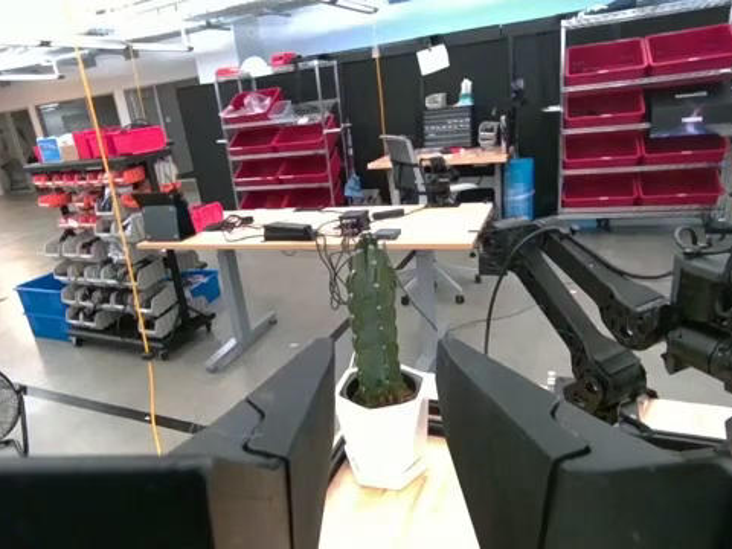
[request] Could you figure out which of point <12, 353> and point <23, 211> is farther away?
[reply] point <23, 211>
[request] Is point <215, 343> nearer than 5 m to the camera or not?
[reply] Yep.
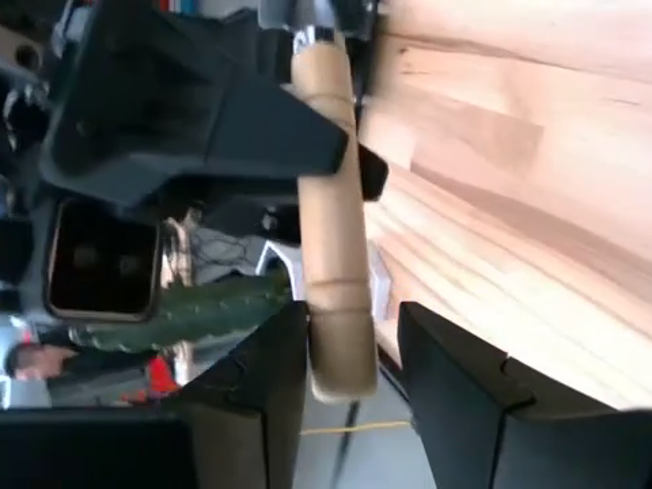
[request] Could you figure out which of point <334, 469> and point <637, 177> is farther away?
[reply] point <334, 469>
[request] Is point <219, 42> nearer than 1 m to the camera or not?
[reply] Yep.
